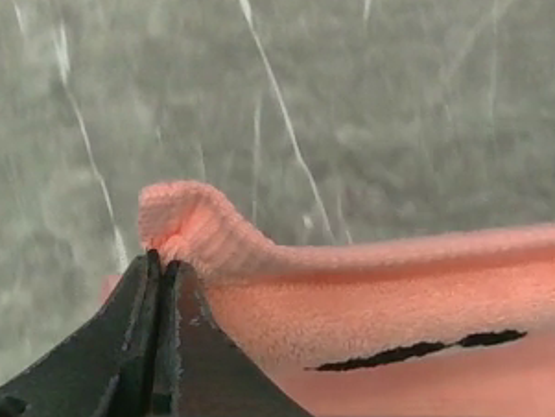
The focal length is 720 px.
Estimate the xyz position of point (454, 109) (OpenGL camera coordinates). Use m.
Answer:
(0.092, 0.052, -0.390)

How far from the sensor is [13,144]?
0.33 metres

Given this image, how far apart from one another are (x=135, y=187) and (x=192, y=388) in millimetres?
260

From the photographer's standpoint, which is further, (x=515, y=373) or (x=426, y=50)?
(x=426, y=50)

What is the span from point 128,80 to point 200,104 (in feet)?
0.12

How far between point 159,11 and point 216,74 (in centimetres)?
4.5

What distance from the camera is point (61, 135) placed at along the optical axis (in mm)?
332

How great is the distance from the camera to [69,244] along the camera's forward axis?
0.32 meters

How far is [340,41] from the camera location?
38.6 cm

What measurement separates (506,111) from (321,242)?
13.1 cm

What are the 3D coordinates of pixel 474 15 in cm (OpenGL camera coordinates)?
(10.9, 10.8, -41.3)

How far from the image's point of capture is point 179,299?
11.7 cm

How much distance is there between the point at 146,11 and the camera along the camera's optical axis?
1.194ft

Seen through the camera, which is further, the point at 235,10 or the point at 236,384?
the point at 235,10

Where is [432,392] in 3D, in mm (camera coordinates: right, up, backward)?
(68, -81, -332)

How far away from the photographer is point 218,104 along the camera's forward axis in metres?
0.36

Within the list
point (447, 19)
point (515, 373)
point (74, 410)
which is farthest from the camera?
point (447, 19)

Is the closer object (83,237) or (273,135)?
(83,237)

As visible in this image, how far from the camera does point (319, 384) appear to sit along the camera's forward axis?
31.7 centimetres

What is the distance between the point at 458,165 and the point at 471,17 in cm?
9.1

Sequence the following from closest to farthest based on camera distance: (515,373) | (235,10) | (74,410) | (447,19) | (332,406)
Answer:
(74,410) → (332,406) → (515,373) → (235,10) → (447,19)

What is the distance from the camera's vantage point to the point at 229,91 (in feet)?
1.19

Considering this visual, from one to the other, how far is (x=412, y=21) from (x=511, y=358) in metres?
0.18
